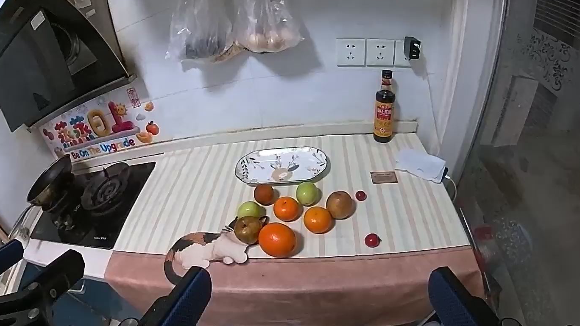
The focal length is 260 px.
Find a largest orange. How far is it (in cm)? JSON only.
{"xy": [277, 237], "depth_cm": 54.2}
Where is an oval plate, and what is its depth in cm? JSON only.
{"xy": [294, 164], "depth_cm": 77.9}
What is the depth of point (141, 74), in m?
0.668
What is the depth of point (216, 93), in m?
0.764
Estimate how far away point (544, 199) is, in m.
0.431
